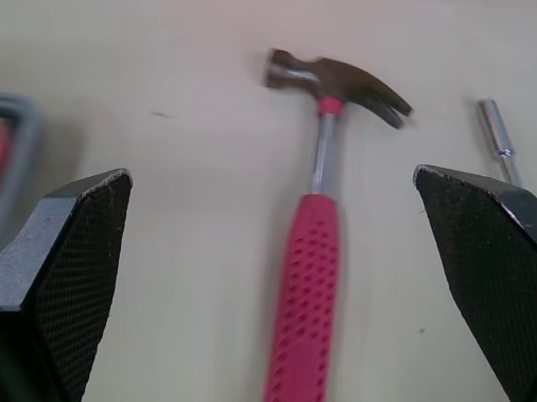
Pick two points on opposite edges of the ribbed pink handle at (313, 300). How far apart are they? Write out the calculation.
Real size ≈ 2.1 cm
Edge pixels: (280, 296), (334, 303)
Size in the image = √((334 - 280)² + (303 - 296)²) = 54 px
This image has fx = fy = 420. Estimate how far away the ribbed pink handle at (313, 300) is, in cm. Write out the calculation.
Distance from the camera = focal length · real size / size in the image = 420 · 2.1 / 54 = 16.3 cm
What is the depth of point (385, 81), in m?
0.224
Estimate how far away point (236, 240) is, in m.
0.172
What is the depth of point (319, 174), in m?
0.192
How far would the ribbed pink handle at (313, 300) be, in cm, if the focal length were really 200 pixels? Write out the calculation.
Distance from the camera = focal length · real size / size in the image = 200 · 2.1 / 54 = 7.8 cm
